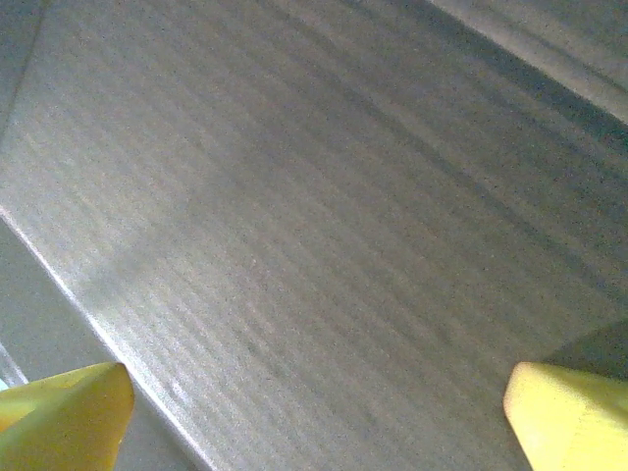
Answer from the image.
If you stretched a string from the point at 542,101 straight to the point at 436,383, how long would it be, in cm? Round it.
roughly 7 centimeters
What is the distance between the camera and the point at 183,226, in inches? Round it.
5 inches.
